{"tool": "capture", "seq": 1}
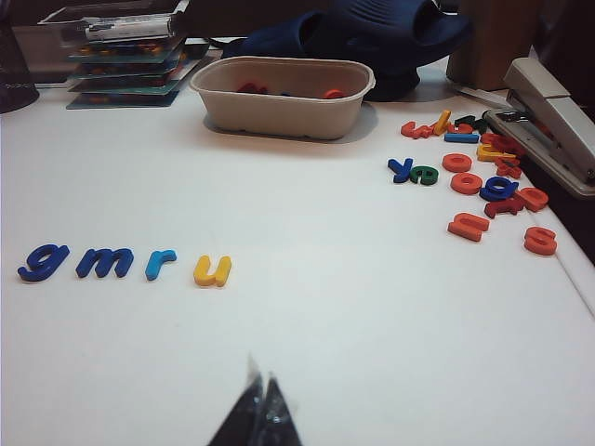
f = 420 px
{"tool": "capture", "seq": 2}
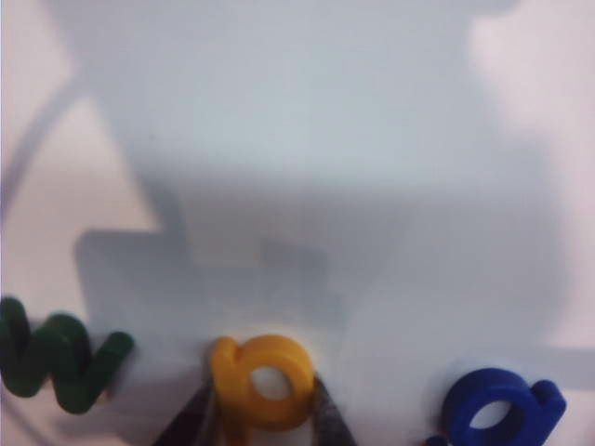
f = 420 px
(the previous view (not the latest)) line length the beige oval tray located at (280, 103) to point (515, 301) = 0.264 m
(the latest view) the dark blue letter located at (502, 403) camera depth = 0.099 m
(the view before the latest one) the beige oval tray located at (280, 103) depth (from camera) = 0.404 m
